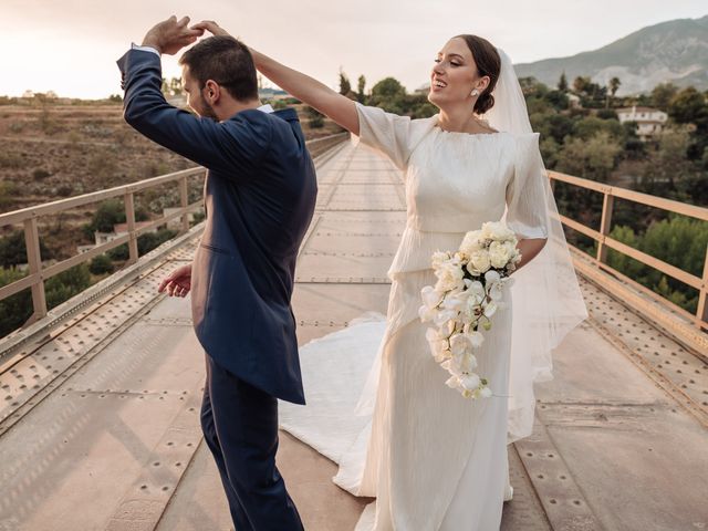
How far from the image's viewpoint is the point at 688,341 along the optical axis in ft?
14.8

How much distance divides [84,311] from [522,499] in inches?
157

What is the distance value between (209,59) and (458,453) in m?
1.68

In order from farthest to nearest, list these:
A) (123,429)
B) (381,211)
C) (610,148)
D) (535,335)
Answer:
1. (610,148)
2. (381,211)
3. (123,429)
4. (535,335)

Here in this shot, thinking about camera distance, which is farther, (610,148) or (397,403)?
(610,148)

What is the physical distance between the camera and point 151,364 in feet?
13.6

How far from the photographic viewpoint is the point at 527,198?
2.35 m

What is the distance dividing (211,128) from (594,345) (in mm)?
3901

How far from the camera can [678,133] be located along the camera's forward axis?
233 ft

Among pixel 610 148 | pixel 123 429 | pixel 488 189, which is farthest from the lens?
pixel 610 148

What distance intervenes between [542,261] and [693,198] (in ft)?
228

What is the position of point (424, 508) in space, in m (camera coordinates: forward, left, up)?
(2.32, -0.28, -0.95)

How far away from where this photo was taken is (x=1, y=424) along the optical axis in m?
3.25

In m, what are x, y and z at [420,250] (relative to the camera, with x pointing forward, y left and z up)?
(2.31, -0.26, 0.06)

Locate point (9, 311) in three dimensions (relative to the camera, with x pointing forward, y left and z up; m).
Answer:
(15.88, 9.24, -1.23)

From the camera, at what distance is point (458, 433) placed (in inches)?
91.4

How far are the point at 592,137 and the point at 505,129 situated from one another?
78077mm

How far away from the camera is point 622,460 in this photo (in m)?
3.05

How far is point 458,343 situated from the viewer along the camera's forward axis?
1.85 meters

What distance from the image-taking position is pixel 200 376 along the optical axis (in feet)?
12.9

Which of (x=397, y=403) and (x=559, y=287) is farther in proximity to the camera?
(x=559, y=287)

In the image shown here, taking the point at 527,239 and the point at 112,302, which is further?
the point at 112,302

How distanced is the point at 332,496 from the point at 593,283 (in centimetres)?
455
